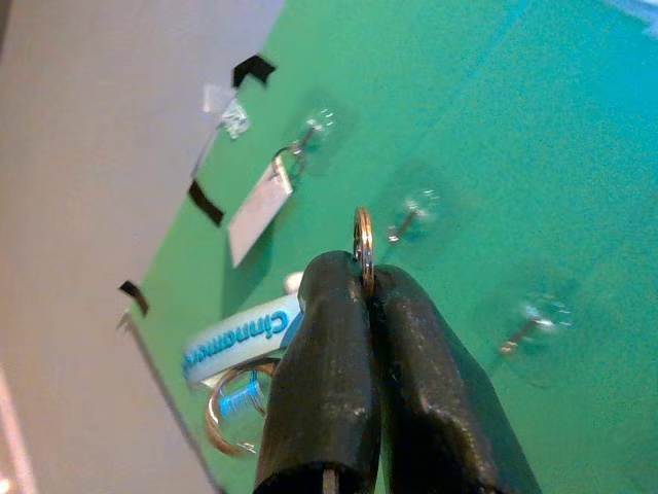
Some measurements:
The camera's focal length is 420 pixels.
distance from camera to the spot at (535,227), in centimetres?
About 19.5 centimetres from the camera.
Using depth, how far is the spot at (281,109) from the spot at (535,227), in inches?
That's roughly 7.2 inches.
